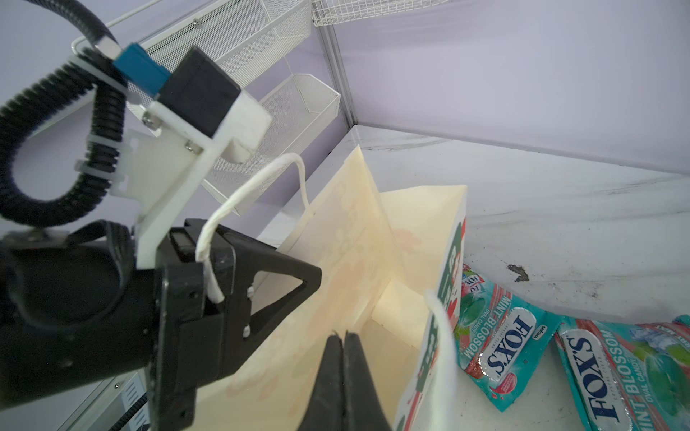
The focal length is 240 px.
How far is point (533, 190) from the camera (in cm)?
46.3
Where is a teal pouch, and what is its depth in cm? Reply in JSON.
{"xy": [504, 331], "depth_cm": 32.0}
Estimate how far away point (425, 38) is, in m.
0.524
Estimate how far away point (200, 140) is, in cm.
11.2
